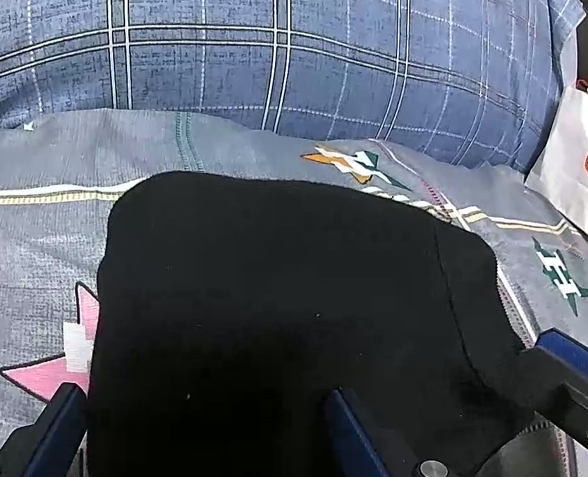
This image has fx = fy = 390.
Say whether the spot at pixel [39, 338] is located less than 79 mm from the camera that shot this. Return a boolean. False
Which is closest to the camera between the spot at pixel [14, 308] and the spot at pixel [119, 321]? Going with the spot at pixel [119, 321].
What is the distance between the camera and the spot at pixel [156, 370] (mm)? 118 mm.
How far off is the spot at pixel [61, 71] from whoever took this picture (mm)? 288 mm.
How far off is the spot at pixel [108, 206] from whoever took this picture (mm)? Depth: 227 mm.
I need the actual distance from the spot at pixel [61, 71] to the spot at pixel [119, 321], not the on-screen one. I need it in mm. 288 mm or so.
Could you estimate how far the spot at pixel [153, 144] is from the camera (mm)? 301 mm from the camera.
